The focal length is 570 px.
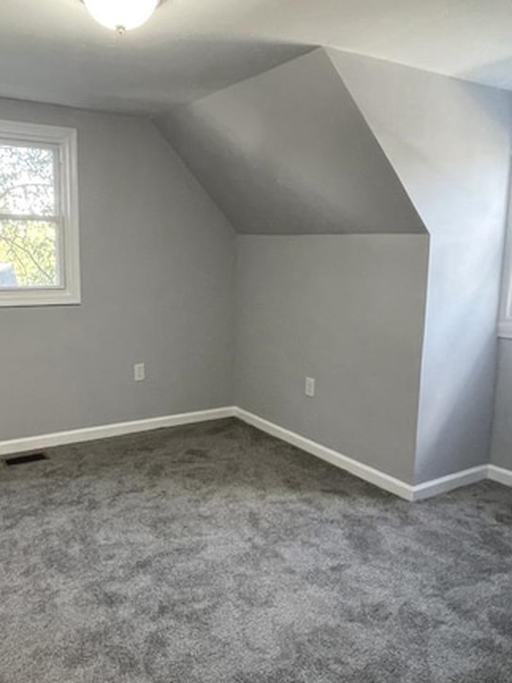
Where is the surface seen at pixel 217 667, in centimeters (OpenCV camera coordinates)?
(-14, 108, 188)

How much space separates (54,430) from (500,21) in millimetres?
3280

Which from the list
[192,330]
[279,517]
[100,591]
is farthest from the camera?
[192,330]

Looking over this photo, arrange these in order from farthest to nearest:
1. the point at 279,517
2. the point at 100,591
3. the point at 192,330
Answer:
the point at 192,330, the point at 279,517, the point at 100,591

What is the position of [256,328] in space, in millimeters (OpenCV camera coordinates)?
(-30, -97, 4361)

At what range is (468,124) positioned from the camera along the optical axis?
316cm

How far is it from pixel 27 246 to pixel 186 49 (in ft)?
5.51

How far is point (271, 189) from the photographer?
3.69m

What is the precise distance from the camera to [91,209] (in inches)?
145

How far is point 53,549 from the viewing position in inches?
98.3

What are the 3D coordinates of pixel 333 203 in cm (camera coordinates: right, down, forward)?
(42, -80, 340)

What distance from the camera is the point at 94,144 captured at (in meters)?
3.65

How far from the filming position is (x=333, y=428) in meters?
3.75

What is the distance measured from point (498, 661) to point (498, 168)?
97.0 inches

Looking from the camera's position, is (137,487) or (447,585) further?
(137,487)

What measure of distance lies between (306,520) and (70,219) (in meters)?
2.37

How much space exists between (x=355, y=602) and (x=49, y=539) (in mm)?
1383

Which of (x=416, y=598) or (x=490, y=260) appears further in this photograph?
(x=490, y=260)

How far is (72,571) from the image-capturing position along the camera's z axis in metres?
2.35

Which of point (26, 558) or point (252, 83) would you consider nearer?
point (26, 558)

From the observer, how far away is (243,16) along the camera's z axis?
2190 millimetres

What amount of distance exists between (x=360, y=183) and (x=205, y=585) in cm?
214

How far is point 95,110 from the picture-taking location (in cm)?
360
